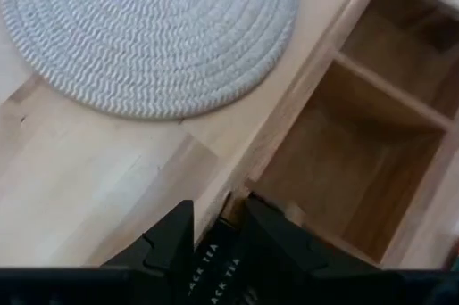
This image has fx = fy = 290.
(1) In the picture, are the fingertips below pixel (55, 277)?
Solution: No.
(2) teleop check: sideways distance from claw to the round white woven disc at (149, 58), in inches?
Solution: About 1.5 in to the left.
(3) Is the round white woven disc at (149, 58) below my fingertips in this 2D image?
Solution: No.
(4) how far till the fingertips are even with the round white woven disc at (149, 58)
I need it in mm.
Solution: It's 93 mm.
